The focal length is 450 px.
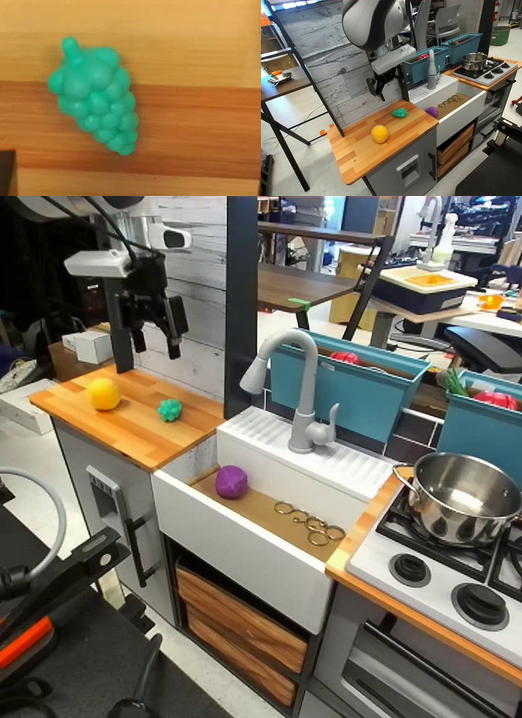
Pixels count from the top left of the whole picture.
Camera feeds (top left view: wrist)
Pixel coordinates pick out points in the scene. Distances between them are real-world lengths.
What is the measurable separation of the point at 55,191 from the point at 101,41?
0.352 ft

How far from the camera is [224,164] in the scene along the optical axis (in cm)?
30.3

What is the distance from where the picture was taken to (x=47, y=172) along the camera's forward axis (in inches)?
11.82

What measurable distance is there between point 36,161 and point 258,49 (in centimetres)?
15.5

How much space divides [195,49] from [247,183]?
9.6 centimetres

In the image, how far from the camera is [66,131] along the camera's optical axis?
293 mm

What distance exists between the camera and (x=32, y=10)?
270 millimetres

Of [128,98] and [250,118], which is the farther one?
[250,118]

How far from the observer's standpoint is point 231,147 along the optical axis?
30.0 centimetres

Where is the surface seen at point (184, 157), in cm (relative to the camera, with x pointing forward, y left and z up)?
(30.1, -3.4, -3.9)

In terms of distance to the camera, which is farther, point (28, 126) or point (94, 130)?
point (28, 126)

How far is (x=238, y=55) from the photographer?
283 millimetres

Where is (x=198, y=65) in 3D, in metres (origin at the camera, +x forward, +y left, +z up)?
(0.284, -0.040, 0.020)

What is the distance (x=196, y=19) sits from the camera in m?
0.276

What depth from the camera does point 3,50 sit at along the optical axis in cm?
27.6

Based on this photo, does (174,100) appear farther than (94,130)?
Yes

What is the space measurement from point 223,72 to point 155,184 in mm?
85
